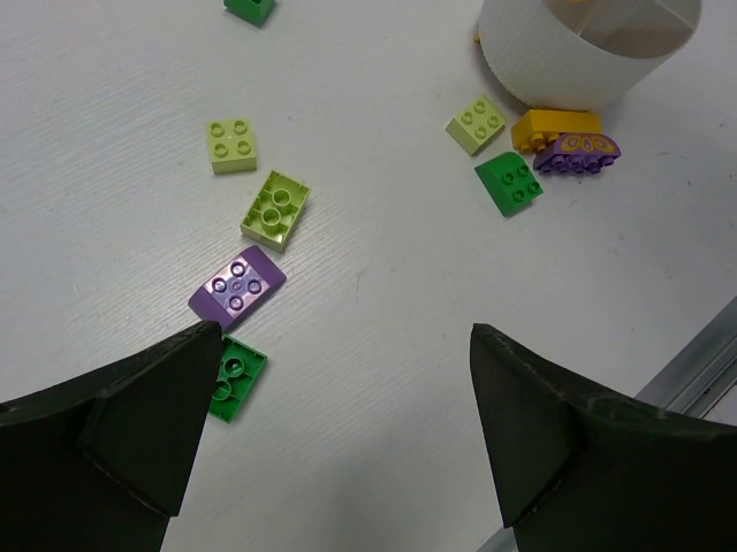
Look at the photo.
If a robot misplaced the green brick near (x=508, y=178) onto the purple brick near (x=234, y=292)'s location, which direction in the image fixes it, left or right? Right.
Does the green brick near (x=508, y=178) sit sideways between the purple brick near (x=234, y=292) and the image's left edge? No.
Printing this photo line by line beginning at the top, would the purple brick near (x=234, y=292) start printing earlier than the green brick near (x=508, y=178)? No.
